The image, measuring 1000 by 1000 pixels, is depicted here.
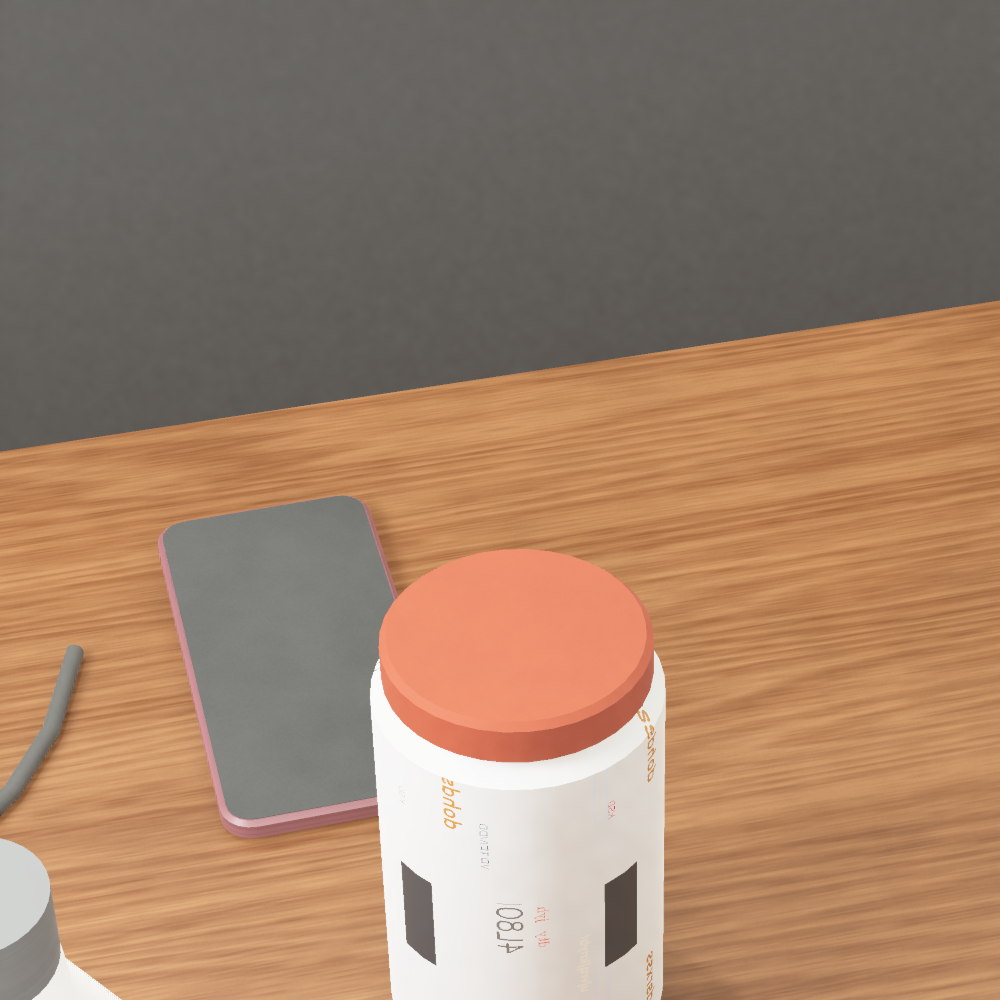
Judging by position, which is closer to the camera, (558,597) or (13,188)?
(558,597)

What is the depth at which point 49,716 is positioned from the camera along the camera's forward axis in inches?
40.34

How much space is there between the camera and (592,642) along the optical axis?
835mm

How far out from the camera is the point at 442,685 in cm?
82.3

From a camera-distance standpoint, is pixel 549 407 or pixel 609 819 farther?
pixel 549 407

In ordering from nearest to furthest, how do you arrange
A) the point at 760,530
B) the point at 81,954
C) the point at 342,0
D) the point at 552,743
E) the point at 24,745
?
1. the point at 552,743
2. the point at 81,954
3. the point at 24,745
4. the point at 760,530
5. the point at 342,0

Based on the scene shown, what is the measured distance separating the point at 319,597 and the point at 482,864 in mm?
242

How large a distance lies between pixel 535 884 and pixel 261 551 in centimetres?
27.5

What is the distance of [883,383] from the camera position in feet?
3.83

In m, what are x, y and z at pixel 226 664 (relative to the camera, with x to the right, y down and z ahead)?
(-0.093, 0.056, 1.039)

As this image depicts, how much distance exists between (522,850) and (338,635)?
0.23 meters

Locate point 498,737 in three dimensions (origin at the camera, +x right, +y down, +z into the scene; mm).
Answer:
(0, 63, 813)

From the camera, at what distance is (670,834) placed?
3.222 feet

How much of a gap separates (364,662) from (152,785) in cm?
8.5

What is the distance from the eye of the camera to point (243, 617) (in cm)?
105.8

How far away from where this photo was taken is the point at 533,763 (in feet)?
2.69

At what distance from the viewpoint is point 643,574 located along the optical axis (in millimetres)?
1083
